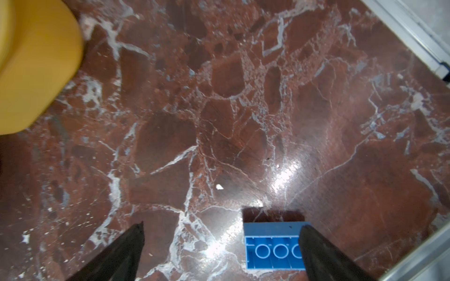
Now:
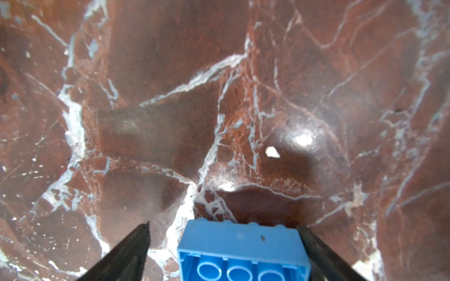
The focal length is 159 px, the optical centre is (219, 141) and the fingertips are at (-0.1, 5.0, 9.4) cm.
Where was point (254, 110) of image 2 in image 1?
[206, 168]
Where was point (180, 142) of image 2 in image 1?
[173, 189]
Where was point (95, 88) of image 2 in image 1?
[127, 168]
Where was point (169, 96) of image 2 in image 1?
[165, 167]
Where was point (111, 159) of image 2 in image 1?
[135, 205]
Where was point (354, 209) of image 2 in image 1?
[268, 211]
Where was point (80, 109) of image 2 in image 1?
[118, 180]
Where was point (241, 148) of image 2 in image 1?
[203, 187]
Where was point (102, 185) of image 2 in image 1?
[129, 223]
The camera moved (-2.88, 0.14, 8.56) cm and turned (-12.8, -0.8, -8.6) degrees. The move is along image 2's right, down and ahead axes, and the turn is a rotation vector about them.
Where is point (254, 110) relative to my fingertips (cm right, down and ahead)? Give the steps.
Same point in image 1: (206, 168)
Lens distortion: small
Without the rotation = (206, 168) rotated by (12.8, 0.8, 8.6) degrees = (207, 130)
Parallax in x = 207 - 254 = -47 px
Pixels from centre = 207 - 219 = -12 px
Depth = (focal length · move right - pixels from centre · move ahead) / parallax = (159 · (-2.88) - (-12) · 8.56) / (-47) = (-457.92 - (-102.72)) / (-47) = -355.2 / (-47) = 7.6 cm
Right of the camera = (x - centre x) · depth / focal length = (254 - 219) · 7.6 / 159 = 1.7 cm
Down from the camera = (y - centre y) · depth / focal length = (110 - 141) · 7.6 / 159 = -1.5 cm
Offset = (right, down, depth) - fingertips = (1.7, -1.5, 7.6) - (-0.1, 5.0, 9.4) = (1.8, -6.5, -1.8) cm
Is that point where the fingertips would close? no
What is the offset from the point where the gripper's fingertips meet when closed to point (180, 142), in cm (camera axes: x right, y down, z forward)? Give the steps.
Same point in image 1: (173, 189)
Lens distortion: small
Without the rotation = (173, 189) rotated by (12.8, 0.8, 8.6) degrees = (173, 145)
Parallax in x = 173 - 180 = -7 px, too small to triangulate
Estimated depth ≈ 8.7 cm
Right of the camera = (x - centre x) · depth / focal length = (180 - 219) · 8.7 / 159 = -2.1 cm
Down from the camera = (y - centre y) · depth / focal length = (142 - 141) · 8.7 / 159 = 0.1 cm
Offset = (right, down, depth) - fingertips = (-2.1, 0.1, 8.7) - (-0.1, 5.0, 9.4) = (-2.0, -4.9, -0.7) cm
Is that point where the fingertips would close? no
